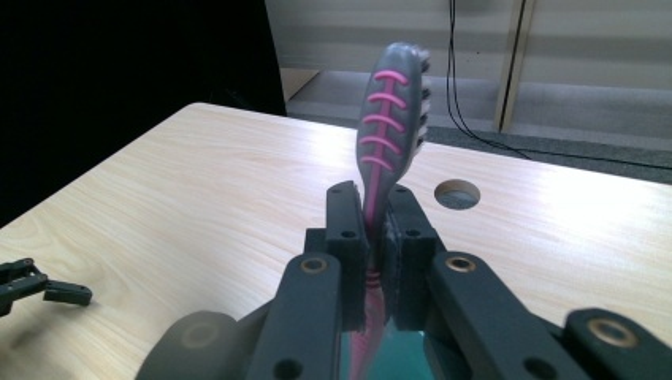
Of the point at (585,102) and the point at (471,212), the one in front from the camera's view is the point at (471,212).
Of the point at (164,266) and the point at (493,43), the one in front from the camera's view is the point at (164,266).
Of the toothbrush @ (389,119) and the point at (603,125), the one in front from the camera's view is the toothbrush @ (389,119).
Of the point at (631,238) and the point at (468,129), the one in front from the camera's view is the point at (631,238).
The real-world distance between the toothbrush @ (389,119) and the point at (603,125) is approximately 171.2 centimetres.
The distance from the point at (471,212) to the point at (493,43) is 113.5 centimetres.
